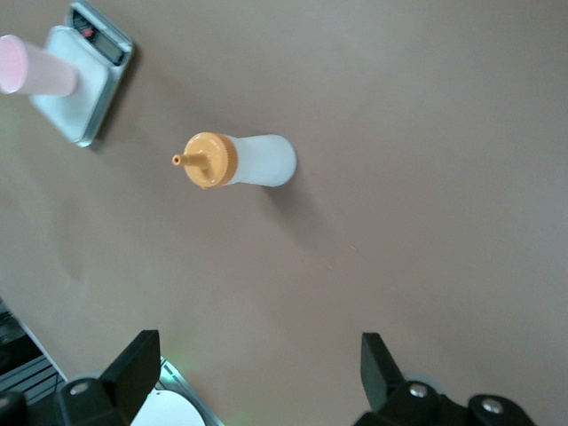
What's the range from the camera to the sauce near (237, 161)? 34.2 cm.
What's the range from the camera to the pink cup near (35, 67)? 48.5 cm.
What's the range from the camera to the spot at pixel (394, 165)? 41.6 cm.
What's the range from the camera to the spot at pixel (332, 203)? 45.4 cm.
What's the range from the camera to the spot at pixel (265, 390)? 53.6 cm.
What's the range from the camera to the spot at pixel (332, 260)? 46.4 cm.
